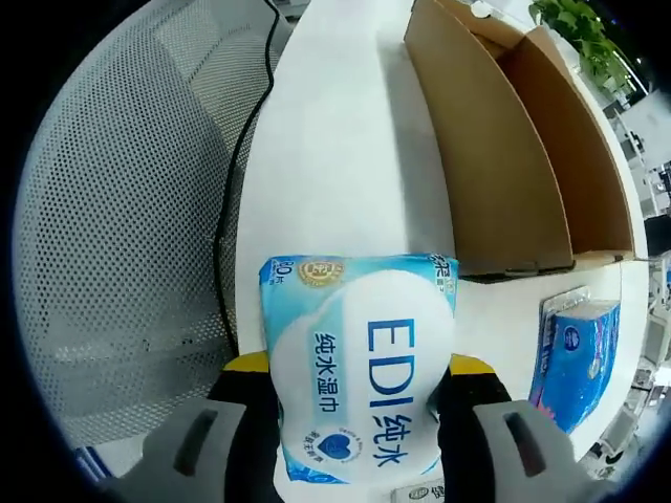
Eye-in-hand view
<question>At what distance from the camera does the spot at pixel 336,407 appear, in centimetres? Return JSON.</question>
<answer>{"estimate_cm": 7.0}</answer>
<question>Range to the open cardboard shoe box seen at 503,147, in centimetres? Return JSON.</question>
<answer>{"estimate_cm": 8.0}</answer>
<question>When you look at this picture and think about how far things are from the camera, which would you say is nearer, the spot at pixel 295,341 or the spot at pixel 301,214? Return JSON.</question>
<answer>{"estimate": "spot at pixel 295,341"}</answer>
